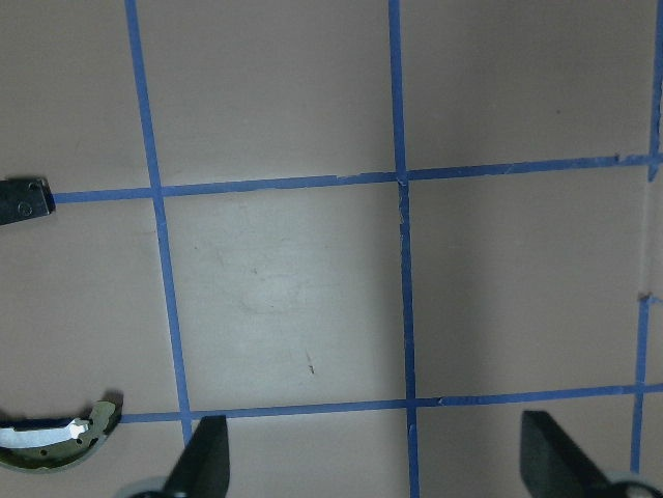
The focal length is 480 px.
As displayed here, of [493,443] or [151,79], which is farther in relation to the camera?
[493,443]

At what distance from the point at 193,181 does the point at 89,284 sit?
153 millimetres

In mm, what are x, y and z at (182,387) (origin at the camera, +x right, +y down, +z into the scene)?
(-160, 145, 509)

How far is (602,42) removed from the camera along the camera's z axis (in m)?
0.441

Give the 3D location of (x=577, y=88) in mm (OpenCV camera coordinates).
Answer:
(228, -152, 449)

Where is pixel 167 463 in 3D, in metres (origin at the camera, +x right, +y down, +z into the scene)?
(-0.183, 0.232, 0.526)

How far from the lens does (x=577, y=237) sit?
476mm

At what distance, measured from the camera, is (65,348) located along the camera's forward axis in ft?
1.643

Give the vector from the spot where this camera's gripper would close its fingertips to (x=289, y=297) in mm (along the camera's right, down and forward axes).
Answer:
(-58, -10, 329)

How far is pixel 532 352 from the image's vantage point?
49.9cm

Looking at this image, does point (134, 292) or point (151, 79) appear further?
point (134, 292)

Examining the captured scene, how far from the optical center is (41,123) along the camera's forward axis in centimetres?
45.8

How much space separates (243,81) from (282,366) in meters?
0.286

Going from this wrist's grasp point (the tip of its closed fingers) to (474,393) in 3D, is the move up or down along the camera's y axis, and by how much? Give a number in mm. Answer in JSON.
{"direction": "down", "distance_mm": 94}

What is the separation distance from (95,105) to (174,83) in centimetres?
7.8

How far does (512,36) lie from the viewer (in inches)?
17.34

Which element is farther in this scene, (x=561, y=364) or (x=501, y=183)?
(x=561, y=364)

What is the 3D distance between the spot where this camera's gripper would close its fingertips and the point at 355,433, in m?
0.383

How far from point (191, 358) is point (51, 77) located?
303 millimetres

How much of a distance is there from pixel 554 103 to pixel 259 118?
279 millimetres

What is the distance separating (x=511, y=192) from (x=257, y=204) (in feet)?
0.813

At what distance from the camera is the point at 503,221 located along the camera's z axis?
1.552ft

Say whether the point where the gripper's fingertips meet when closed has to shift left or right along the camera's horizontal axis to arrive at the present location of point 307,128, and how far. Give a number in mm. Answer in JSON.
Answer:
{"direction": "left", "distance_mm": 38}

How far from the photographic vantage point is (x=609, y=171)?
0.463 m

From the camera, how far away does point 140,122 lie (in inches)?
18.00
